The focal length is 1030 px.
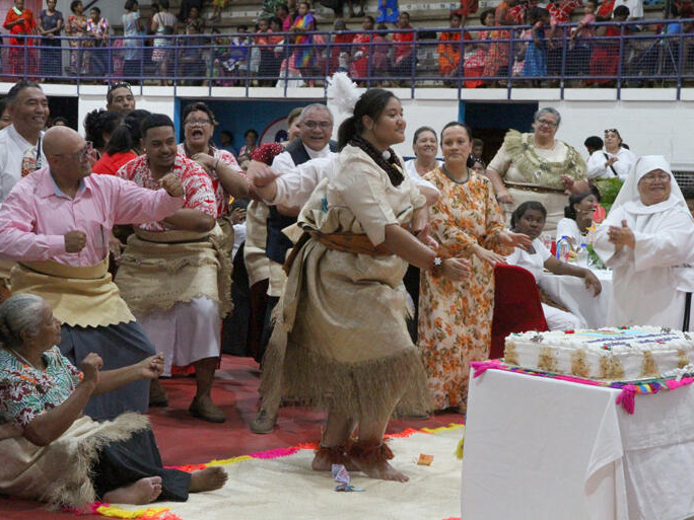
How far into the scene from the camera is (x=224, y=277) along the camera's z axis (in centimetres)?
577

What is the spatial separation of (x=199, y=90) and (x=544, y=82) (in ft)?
20.7

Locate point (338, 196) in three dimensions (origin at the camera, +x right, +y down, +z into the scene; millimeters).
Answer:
(-36, -264, 4246)

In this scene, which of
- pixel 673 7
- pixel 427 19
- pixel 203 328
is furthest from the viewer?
pixel 427 19

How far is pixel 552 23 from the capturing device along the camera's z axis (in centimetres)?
1367

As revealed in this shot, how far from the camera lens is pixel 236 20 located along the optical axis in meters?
19.5

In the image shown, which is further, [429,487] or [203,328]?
[203,328]

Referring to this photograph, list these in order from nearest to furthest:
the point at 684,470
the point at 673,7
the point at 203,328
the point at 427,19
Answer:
1. the point at 684,470
2. the point at 203,328
3. the point at 673,7
4. the point at 427,19

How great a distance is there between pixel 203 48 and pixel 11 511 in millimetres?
14380

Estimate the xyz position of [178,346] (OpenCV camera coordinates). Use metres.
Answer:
(-0.91, 0.46, 5.53)

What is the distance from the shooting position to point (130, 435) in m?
3.95

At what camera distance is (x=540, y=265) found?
659 cm

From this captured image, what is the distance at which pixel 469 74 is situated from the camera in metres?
14.9

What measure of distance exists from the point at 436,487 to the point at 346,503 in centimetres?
48

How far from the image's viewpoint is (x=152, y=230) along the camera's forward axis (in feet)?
17.9

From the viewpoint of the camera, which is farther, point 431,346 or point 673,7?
point 673,7

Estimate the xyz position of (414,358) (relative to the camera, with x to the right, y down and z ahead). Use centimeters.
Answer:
(28, 41, 432)

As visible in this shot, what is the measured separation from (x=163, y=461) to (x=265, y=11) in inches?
586

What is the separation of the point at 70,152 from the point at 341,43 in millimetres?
11875

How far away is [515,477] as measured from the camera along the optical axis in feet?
10.8

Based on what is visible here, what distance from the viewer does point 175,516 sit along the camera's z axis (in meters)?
3.76

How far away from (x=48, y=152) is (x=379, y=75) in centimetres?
1147

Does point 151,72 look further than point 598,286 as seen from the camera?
Yes
